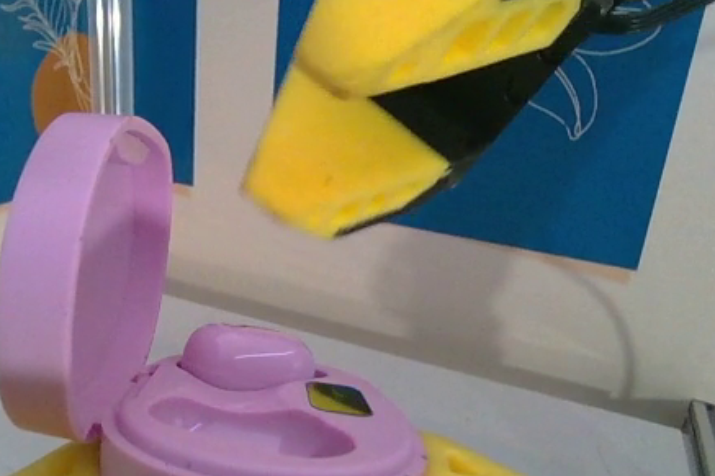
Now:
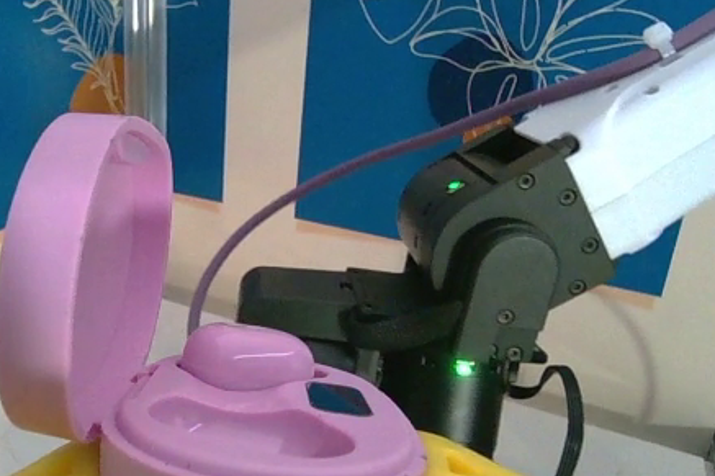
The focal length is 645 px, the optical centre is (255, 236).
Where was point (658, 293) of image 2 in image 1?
[633, 267]
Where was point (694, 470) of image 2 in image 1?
[672, 442]
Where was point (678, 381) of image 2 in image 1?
[653, 355]
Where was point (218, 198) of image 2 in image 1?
[188, 182]
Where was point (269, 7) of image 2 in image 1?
out of view
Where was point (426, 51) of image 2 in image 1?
hidden
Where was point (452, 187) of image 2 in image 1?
moved
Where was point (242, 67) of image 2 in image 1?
[211, 46]
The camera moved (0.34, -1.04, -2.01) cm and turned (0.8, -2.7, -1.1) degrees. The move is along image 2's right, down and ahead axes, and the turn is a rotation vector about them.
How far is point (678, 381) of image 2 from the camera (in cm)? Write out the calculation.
In image 1: (653, 355)
Lens distortion: small
With the camera's turn undone = (653, 355) rotated by (-0.8, 2.7, 1.1) degrees = (695, 376)
Shift in x = 695 - 678 = 17 px
Pixels from centre = 695 - 255 = 440 px
Depth = (focal length * move right - pixels from centre * move ahead) / shift = (645 * 0.34 - 440 * (-2.01)) / 17 = (219.3 - (-884.4)) / 17 = 1103.7 / 17 = 64.9 cm
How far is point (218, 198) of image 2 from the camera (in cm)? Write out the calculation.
In image 1: (188, 182)
Lens distortion: small
With the camera's turn undone = (188, 182) rotated by (-0.8, 2.7, 1.1) degrees = (220, 190)
Shift in y = 190 - 198 = -8 px, too small to triangulate
Depth ≈ 89.4 cm
